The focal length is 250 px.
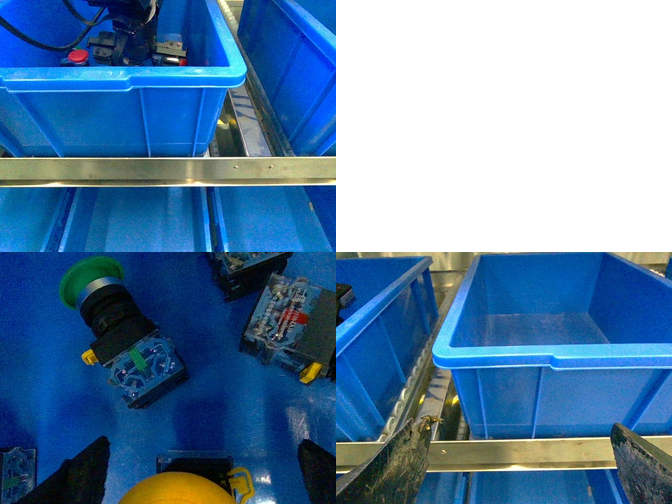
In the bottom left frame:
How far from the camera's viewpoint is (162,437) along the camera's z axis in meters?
0.13

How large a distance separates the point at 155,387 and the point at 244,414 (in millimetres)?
50

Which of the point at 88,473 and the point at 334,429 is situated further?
the point at 334,429

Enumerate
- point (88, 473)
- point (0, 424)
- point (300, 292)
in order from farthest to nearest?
point (0, 424) > point (300, 292) > point (88, 473)

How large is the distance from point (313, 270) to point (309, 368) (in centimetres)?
6.7

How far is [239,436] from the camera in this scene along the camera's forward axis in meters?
0.13

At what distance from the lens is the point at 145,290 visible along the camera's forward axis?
15.7cm

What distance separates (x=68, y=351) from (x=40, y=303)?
41 millimetres

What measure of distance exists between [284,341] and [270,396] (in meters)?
0.03

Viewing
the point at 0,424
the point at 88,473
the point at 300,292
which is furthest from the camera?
the point at 0,424

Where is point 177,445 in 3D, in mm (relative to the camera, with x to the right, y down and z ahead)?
(5, 36, 130)

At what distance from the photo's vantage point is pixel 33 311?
16.8 cm

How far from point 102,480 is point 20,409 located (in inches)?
3.51

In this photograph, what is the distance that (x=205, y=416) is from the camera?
0.13 m

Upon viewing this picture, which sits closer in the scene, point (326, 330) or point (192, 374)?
point (326, 330)

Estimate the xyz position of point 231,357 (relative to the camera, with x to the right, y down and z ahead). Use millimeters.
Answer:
(35, -11, 138)

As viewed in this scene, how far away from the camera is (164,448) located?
131 millimetres

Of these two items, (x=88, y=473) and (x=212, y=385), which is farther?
(x=212, y=385)

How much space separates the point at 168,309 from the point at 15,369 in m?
0.10

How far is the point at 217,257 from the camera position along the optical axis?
0.12m

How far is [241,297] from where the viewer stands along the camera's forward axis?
0.468 ft

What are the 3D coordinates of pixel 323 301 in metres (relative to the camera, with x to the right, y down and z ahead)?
(0.068, -0.033, 0.107)

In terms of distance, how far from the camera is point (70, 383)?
0.496ft
